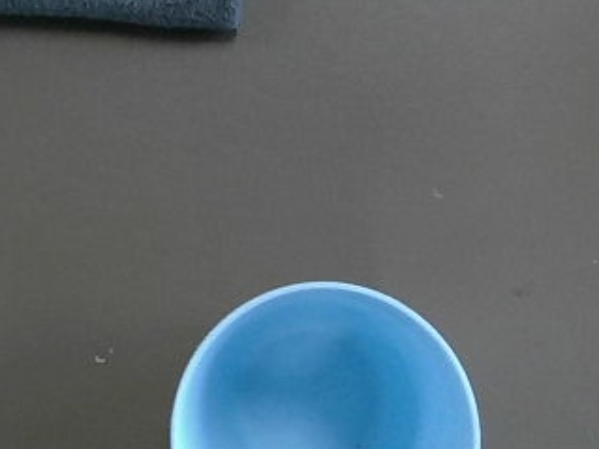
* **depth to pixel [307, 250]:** 30.3cm
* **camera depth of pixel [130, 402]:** 29.6cm
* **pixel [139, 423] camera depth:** 29.6cm
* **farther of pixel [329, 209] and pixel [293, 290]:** pixel [329, 209]
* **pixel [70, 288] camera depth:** 29.9cm
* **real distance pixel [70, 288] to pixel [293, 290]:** 11.2cm
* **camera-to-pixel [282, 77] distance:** 30.7cm
